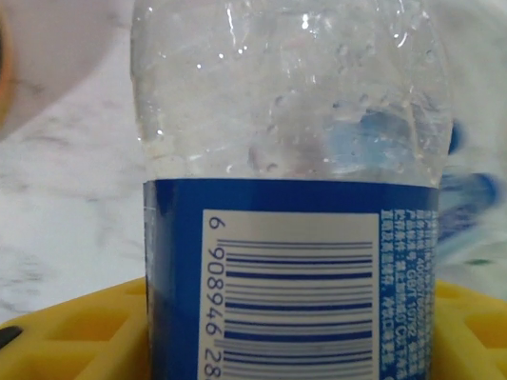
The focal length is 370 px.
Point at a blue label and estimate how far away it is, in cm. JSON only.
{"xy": [291, 287], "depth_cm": 5.2}
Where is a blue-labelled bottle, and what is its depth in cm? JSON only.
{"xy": [291, 239], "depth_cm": 5.2}
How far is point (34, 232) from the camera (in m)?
0.183
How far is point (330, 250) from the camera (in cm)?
5.2
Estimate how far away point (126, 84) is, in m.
0.226
